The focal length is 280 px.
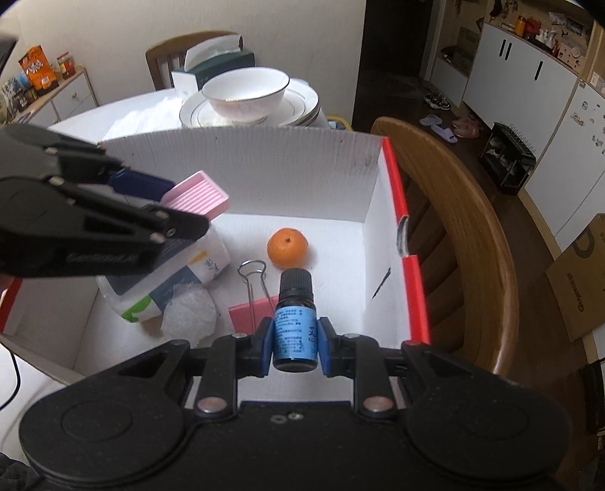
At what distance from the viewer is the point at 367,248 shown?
266 millimetres

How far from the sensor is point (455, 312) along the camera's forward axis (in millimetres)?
330

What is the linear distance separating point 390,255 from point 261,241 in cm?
14.4

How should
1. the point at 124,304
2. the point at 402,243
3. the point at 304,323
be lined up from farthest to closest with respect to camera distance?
the point at 124,304 → the point at 402,243 → the point at 304,323

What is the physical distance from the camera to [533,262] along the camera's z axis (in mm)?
1173

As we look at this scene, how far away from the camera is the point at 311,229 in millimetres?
289

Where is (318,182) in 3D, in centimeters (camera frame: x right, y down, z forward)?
(2.0, -7.0, 25.6)

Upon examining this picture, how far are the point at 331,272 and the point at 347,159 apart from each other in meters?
0.104

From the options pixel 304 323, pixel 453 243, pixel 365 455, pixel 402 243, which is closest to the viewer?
pixel 365 455

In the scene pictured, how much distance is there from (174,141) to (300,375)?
230 millimetres

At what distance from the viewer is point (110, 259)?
96mm

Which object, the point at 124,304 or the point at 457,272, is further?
the point at 457,272

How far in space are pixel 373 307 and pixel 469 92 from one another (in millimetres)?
2477

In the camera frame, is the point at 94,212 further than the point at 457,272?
No

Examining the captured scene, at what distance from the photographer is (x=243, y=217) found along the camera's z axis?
29.6 centimetres

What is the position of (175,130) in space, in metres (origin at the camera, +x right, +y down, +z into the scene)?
(-0.107, -0.114, 0.216)

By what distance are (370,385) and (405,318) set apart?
82 mm

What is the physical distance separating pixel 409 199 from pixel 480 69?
2135mm

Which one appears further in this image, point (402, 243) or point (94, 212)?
point (402, 243)

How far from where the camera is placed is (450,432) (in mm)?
44

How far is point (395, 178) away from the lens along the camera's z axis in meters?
0.178

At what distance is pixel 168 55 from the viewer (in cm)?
89.2

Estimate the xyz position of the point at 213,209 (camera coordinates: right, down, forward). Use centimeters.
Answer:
(-5.8, -3.5, 19.1)
